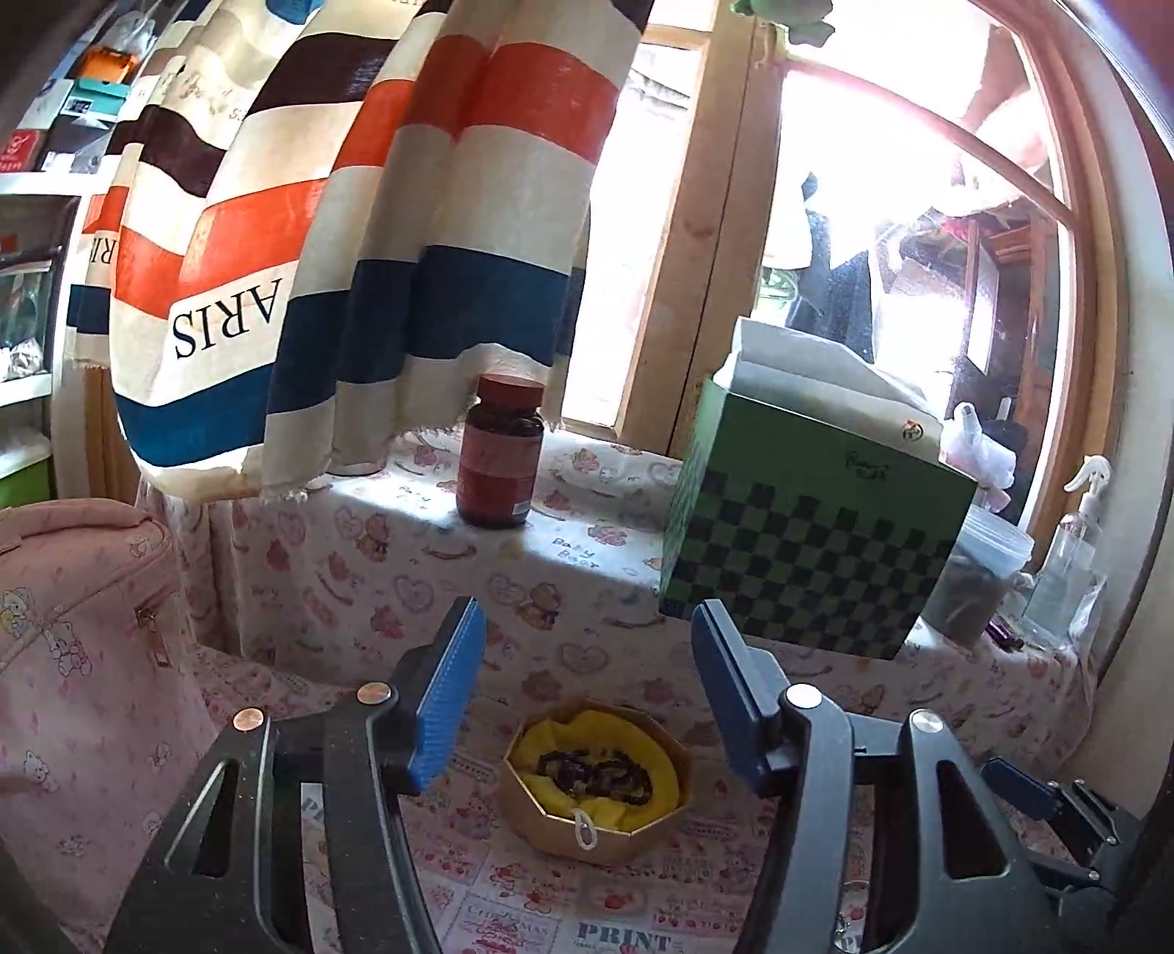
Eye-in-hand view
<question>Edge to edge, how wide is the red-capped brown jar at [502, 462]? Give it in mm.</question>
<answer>Somewhere near 55 mm.</answer>
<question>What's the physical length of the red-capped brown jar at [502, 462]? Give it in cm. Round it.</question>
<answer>Roughly 10 cm at its longest.</answer>
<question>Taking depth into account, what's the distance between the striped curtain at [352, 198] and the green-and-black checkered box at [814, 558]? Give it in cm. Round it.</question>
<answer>About 33 cm.</answer>
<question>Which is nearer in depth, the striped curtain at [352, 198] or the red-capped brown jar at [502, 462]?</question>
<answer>Looks like the striped curtain.</answer>
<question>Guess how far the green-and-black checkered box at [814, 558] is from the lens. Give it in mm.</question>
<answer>Its depth is about 227 mm.</answer>
